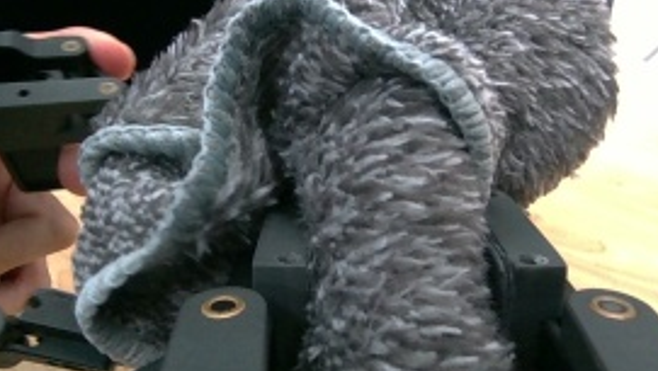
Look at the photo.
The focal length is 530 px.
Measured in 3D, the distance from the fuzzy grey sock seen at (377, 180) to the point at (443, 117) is 1.3 centimeters.
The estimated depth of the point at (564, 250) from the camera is 29.6 centimeters.
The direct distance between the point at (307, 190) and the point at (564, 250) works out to 25.8 centimeters.
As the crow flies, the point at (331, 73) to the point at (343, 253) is 2.8 centimeters.
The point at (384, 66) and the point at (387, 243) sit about 2.7 centimeters from each other.
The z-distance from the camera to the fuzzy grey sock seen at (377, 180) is 7.4 centimeters.
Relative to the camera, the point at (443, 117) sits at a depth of 7.6 centimeters.
